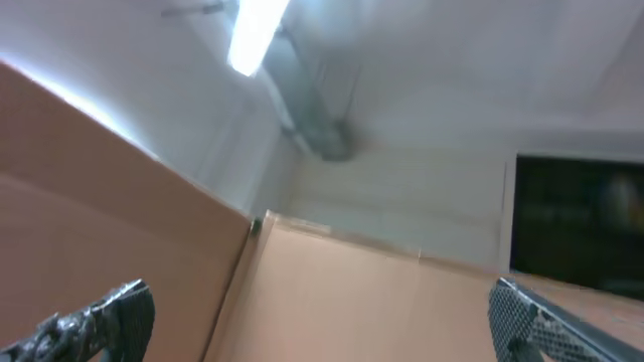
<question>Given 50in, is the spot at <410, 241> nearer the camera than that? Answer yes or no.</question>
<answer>No.</answer>
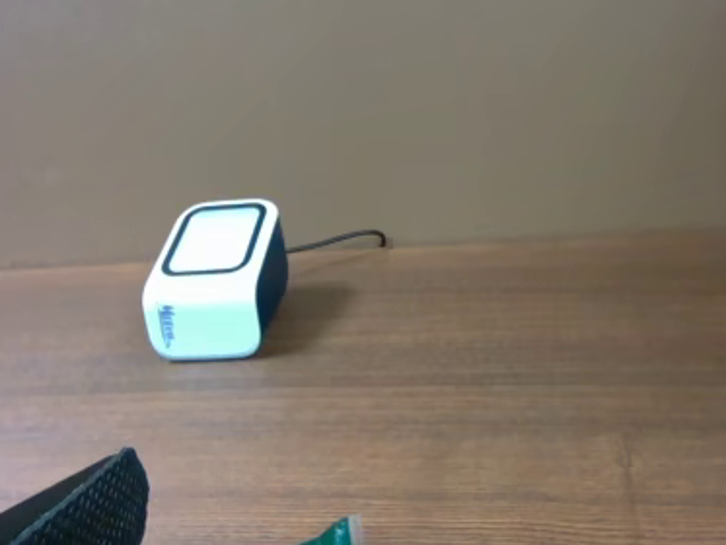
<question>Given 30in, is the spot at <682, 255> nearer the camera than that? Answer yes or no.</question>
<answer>Yes.</answer>
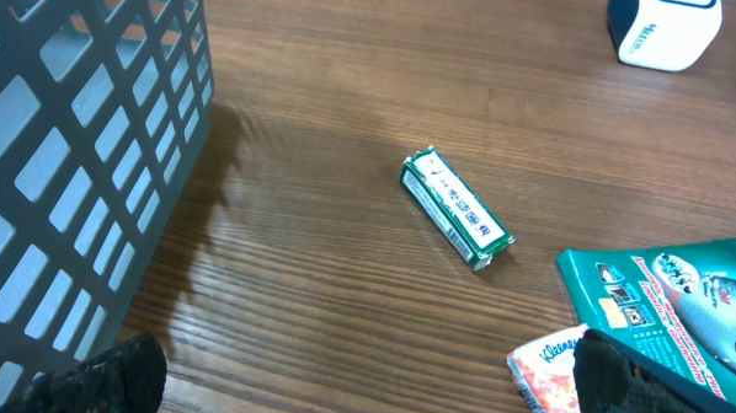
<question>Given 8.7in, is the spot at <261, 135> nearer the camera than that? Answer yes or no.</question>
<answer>No.</answer>
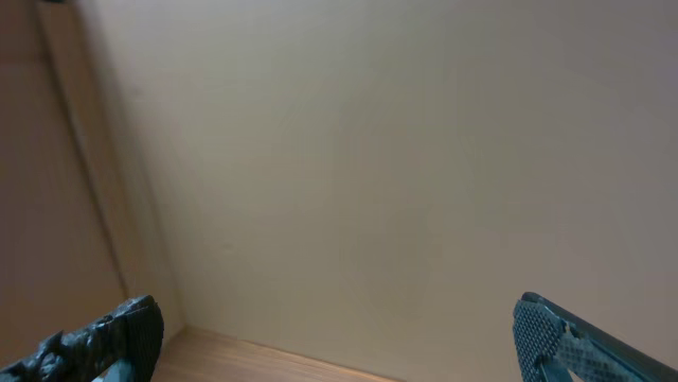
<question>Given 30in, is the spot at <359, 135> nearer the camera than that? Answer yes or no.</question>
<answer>Yes.</answer>
